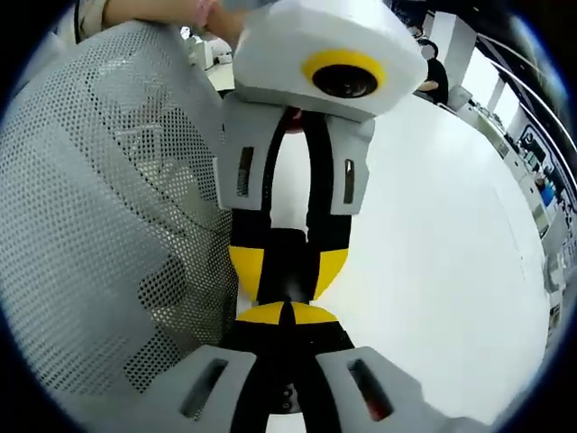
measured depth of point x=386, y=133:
294 mm.
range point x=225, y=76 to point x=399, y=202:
3356 mm.
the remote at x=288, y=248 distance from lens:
138 mm.
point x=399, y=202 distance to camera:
207 mm.
